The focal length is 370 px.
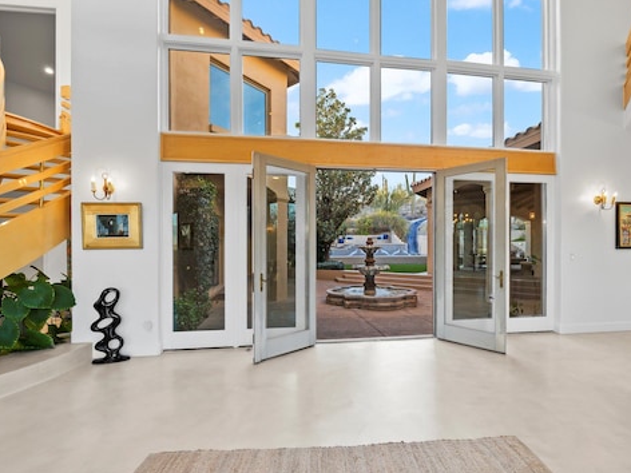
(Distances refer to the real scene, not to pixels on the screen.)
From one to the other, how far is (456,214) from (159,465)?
4420mm

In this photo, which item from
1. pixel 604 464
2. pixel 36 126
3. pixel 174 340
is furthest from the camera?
pixel 36 126

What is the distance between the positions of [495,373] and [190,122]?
4751mm

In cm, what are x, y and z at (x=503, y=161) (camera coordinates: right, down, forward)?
(233, -94, 449)

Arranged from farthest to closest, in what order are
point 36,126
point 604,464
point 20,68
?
point 20,68 → point 36,126 → point 604,464

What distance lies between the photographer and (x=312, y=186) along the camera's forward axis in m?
4.94

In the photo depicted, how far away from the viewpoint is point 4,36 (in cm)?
770

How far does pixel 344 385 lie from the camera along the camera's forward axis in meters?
3.62

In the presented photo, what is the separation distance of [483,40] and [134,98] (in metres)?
5.02

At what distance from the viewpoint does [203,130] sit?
4.97 m

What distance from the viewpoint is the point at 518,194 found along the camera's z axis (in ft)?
18.4

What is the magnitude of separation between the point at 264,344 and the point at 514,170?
433cm

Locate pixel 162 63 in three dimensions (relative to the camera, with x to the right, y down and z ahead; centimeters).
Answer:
(-198, -225, 482)

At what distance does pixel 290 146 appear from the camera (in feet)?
16.4

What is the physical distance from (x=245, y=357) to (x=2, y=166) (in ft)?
10.9

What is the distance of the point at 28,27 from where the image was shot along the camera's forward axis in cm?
748

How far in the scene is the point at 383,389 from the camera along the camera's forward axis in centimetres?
351

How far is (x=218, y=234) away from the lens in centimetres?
492

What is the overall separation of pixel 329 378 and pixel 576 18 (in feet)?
20.7

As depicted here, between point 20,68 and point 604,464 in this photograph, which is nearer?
point 604,464

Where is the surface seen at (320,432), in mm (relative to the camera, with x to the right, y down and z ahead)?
(39, 1440, 2753)

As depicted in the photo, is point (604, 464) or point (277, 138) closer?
point (604, 464)

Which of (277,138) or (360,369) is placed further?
(277,138)
